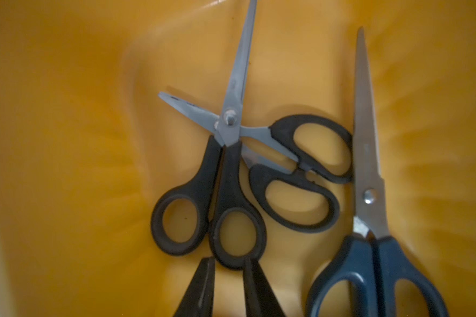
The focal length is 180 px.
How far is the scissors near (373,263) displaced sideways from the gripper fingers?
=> 7.7cm right
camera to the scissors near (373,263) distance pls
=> 9.5cm
